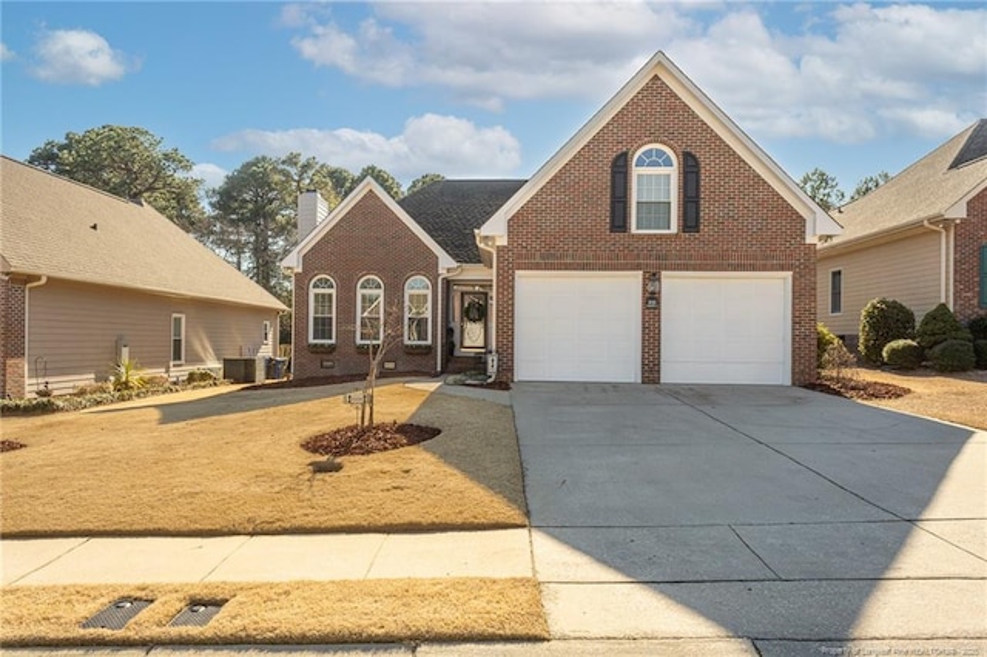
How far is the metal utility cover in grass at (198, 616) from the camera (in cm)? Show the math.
Edges: (168, 624), (222, 604)
Real span ≈ 36.4 cm
Apparent span = √((222 − 168)² + (624 − 604)²) = 58 px
Focal length ≈ 610 px
Distance = focal length × real span / apparent span = 610 × 36.4 / 58 = 382.8 cm
